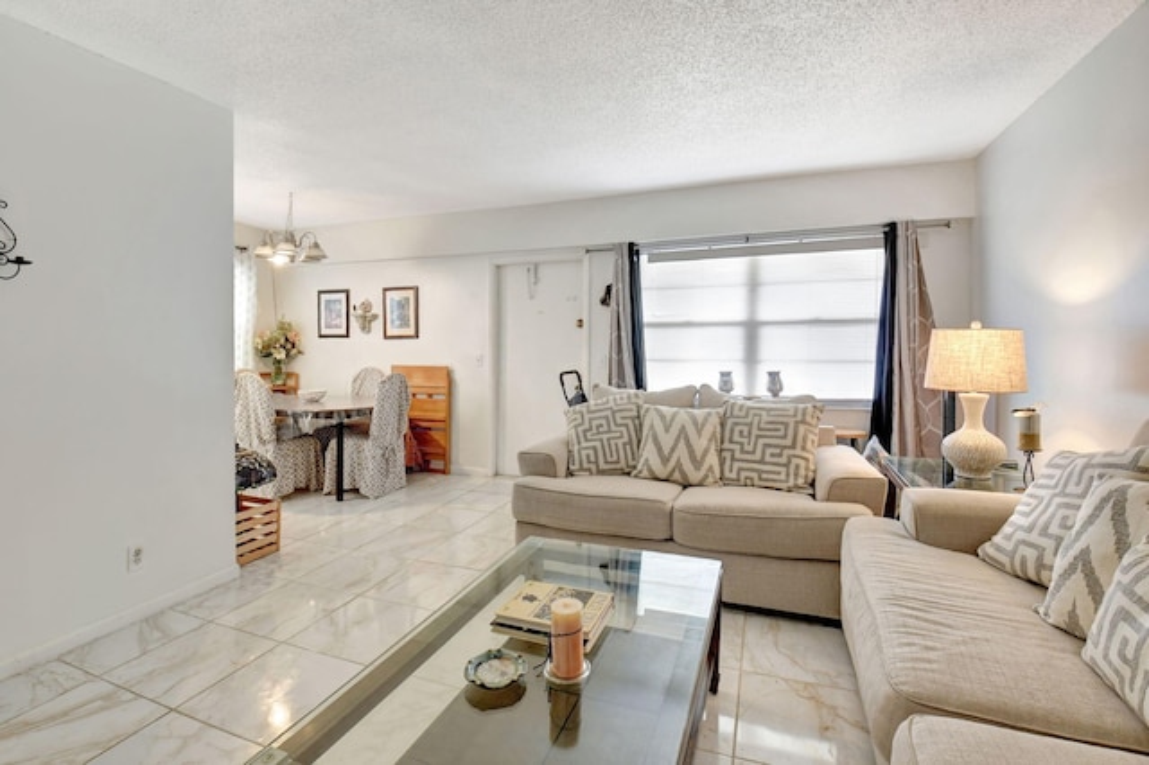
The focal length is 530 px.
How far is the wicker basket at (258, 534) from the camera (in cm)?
296.3
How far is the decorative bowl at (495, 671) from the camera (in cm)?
130.6
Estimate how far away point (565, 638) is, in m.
1.29
